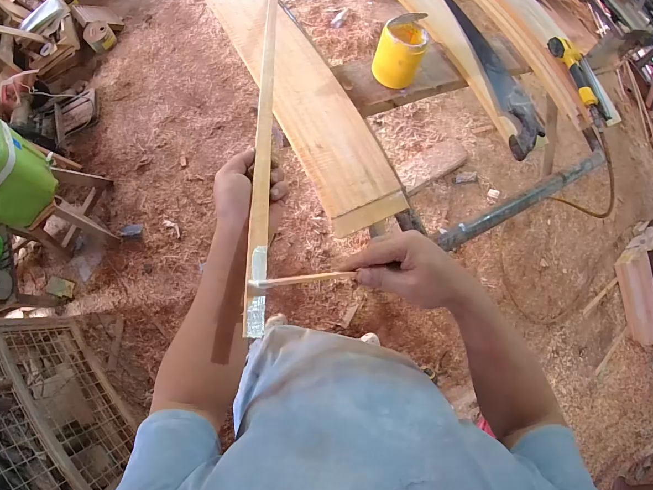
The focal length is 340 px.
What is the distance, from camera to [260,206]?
0.393 m

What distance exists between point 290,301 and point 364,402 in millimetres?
1096

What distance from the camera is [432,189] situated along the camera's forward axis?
1.497 metres

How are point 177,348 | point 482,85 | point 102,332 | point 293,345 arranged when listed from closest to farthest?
point 177,348 < point 293,345 < point 482,85 < point 102,332

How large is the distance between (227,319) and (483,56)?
0.851m

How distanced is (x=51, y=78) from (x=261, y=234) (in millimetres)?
1963

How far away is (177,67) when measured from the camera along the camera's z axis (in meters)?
1.534

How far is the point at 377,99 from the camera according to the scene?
26.56 inches

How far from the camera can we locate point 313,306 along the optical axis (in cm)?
140.2

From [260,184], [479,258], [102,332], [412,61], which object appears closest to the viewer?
[260,184]

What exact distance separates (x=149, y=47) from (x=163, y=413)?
6.521 ft

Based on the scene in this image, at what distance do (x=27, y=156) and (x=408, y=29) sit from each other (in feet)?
3.617

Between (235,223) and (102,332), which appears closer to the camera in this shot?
(235,223)

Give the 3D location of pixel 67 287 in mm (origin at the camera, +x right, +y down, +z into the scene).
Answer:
(-1211, 188, 1251)

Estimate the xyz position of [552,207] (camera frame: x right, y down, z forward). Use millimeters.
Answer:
(1344, -238, 1667)

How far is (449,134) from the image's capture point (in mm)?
1563

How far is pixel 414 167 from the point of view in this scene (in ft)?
4.911

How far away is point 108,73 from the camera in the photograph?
147.7 cm

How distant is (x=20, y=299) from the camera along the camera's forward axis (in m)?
0.899

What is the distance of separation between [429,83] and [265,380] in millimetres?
713

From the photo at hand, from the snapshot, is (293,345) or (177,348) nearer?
(177,348)

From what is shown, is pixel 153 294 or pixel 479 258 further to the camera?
pixel 479 258

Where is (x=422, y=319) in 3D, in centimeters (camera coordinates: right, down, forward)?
(43.0, 32.0, 143.6)
